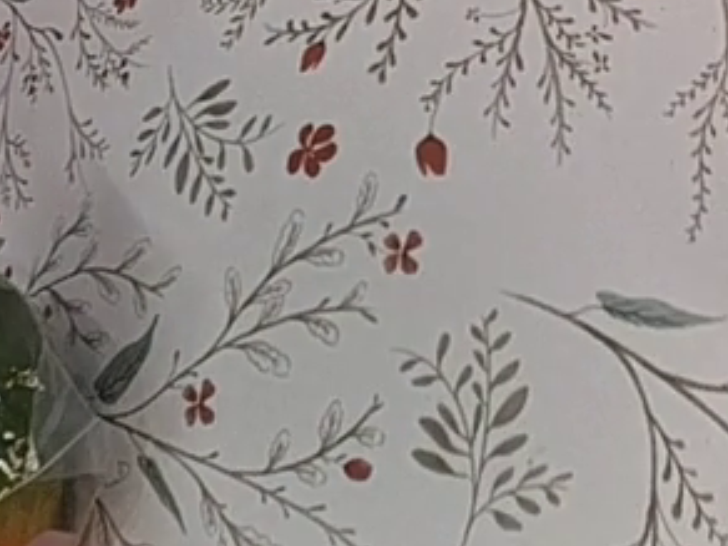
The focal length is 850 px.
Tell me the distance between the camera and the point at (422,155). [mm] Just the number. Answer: 220
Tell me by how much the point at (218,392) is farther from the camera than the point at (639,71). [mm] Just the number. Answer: 46
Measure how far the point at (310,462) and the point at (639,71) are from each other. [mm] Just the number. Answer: 128
